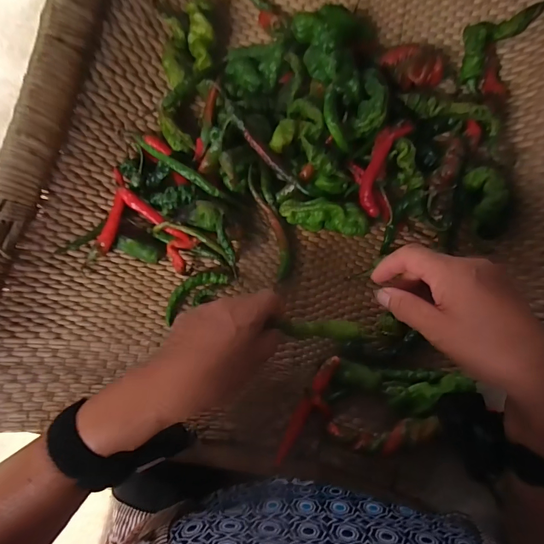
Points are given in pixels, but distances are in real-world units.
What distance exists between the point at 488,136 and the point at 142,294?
39.9cm

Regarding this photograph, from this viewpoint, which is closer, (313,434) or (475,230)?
(313,434)

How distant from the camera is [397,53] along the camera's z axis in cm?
42.0

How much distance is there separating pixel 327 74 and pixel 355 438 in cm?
35.5

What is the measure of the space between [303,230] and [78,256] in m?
0.245

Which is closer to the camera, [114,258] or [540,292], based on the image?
[540,292]

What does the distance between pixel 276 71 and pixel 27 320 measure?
1.218 ft

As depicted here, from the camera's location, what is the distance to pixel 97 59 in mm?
427

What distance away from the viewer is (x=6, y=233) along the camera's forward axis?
0.381 metres

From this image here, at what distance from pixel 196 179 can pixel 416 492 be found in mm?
372

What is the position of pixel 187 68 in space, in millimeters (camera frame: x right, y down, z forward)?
(-91, -225, 444)

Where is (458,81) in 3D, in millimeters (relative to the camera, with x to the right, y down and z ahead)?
(216, -215, 426)

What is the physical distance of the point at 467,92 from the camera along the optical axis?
43.1cm

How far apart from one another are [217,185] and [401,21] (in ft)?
1.002

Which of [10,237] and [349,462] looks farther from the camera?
[10,237]

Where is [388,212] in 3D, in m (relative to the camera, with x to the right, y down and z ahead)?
(0.127, -0.062, 0.392)

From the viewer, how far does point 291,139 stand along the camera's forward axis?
0.395 m

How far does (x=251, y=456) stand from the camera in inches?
12.73

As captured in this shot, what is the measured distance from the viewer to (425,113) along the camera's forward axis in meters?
0.411

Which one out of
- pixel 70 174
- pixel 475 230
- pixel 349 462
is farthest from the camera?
pixel 70 174

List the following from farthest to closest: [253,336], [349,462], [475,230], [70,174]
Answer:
[70,174], [475,230], [349,462], [253,336]

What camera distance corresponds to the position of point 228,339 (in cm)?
26.5

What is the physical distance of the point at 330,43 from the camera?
376 millimetres
